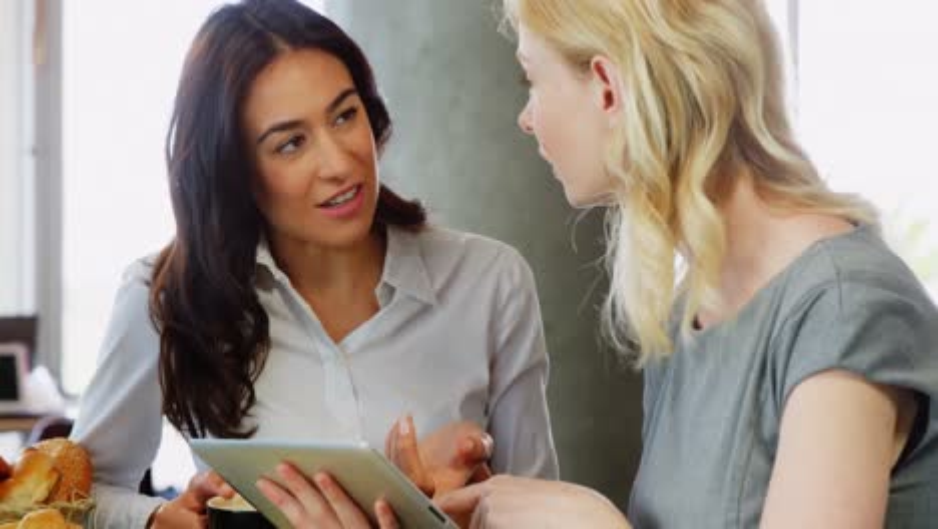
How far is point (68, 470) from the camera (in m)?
1.91
